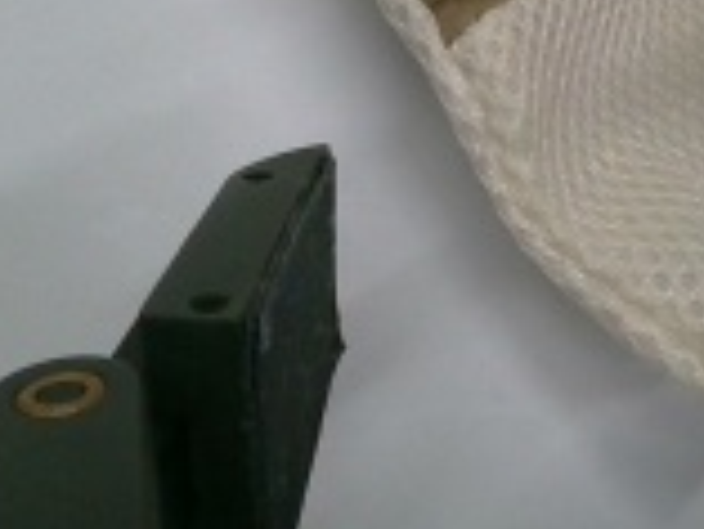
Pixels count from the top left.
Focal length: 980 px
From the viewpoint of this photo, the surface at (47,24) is 6 in away.
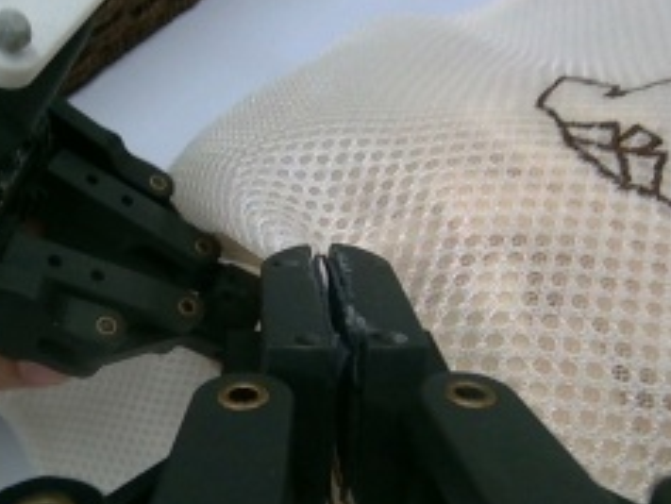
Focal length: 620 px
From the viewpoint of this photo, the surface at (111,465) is 8 in away.
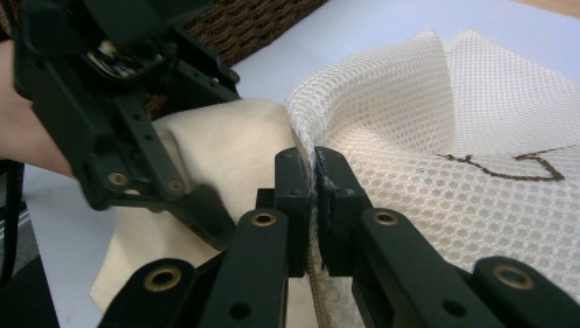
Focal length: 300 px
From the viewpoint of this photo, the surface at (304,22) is 14 in away.
